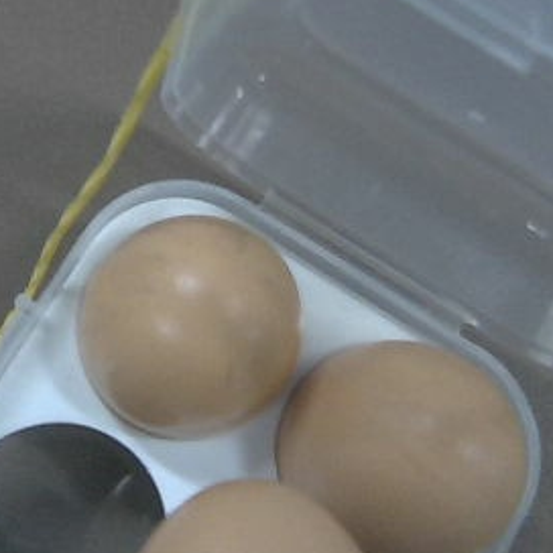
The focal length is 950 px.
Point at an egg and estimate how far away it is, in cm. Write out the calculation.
Location: (401, 436)
Opposite edges: (317, 366), (502, 531)
Span in pixels = sqrt((502 - 317)^2 + (531 - 366)^2) = 248 px
Actual span: about 4.2 cm
Distance from the camera = focal length * actual span / span in pixels = 950 * 4.2 / 248 = 16.1 cm
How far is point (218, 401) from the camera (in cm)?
16.4
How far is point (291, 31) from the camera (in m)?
0.17
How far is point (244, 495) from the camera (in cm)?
13.8
